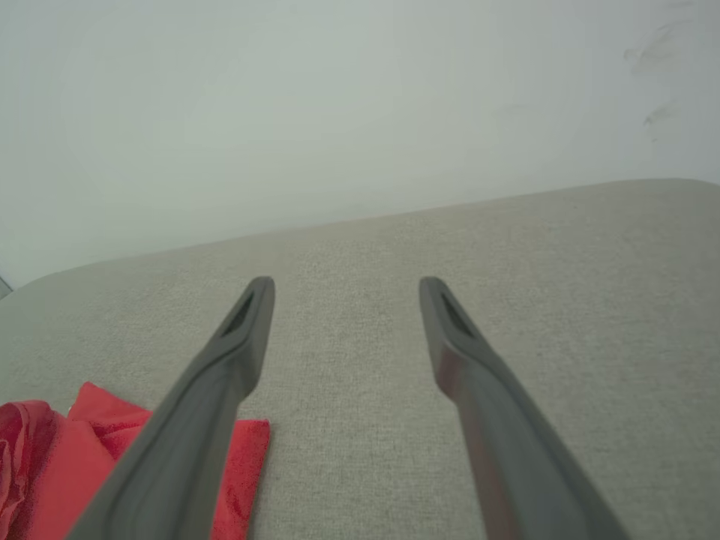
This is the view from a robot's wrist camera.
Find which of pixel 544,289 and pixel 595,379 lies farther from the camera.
pixel 544,289
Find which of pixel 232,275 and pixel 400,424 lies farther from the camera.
pixel 232,275
